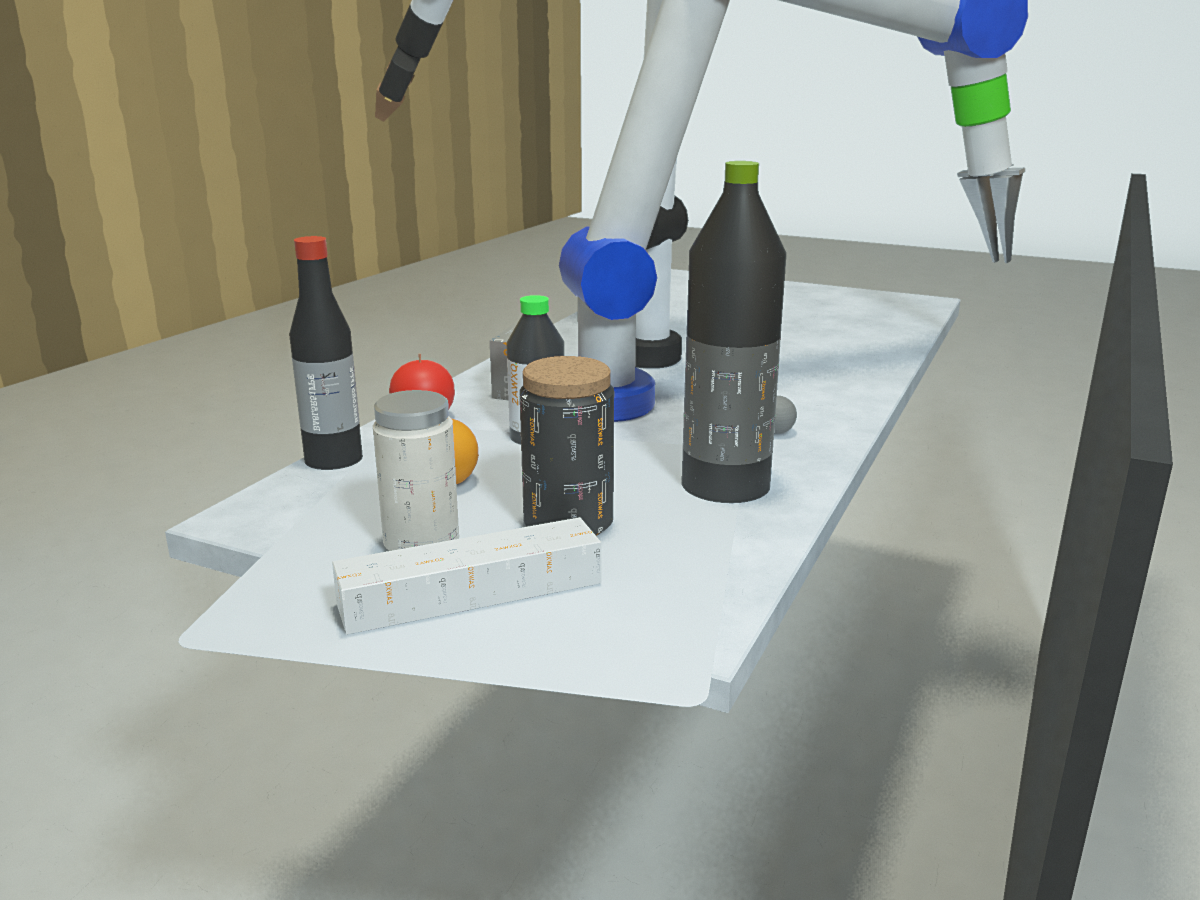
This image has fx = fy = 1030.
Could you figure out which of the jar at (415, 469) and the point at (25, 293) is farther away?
point at (25, 293)
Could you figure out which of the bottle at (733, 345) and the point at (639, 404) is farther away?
point at (639, 404)
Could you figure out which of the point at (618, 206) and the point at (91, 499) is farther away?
point at (91, 499)
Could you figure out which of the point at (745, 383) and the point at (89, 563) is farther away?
point at (89, 563)
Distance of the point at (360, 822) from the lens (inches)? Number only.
57.3
